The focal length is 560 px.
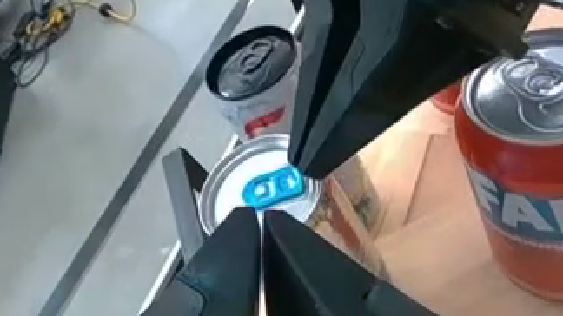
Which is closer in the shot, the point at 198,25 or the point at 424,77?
the point at 424,77

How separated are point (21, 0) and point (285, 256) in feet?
11.134

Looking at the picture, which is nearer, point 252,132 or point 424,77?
point 424,77

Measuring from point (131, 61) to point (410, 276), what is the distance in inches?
82.18

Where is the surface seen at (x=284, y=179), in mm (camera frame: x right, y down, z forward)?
(0, 8, 213)

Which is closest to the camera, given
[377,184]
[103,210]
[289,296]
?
[289,296]

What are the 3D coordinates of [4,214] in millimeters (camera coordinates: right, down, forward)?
(-1025, 211, 1979)

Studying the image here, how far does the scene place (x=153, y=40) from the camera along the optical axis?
2.249m

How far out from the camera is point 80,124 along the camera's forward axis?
2115mm

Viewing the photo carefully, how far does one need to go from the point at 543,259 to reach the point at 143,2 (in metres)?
2.468

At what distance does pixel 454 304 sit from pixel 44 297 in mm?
1624

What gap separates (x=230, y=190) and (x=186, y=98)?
1766 mm

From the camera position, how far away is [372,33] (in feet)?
0.580

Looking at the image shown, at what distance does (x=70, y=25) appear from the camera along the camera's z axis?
8.687 ft

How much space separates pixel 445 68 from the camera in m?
0.192

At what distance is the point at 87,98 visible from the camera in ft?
7.239

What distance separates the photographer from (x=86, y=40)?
8.198 ft

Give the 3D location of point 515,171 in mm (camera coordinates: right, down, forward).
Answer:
(80, 4, 208)

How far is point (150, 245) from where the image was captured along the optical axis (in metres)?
1.614

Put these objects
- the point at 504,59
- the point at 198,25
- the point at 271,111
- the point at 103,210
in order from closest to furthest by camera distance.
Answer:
the point at 504,59
the point at 271,111
the point at 103,210
the point at 198,25

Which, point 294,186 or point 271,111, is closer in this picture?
point 294,186

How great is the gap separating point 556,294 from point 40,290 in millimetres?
1703

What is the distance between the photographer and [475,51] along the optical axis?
7.48 inches
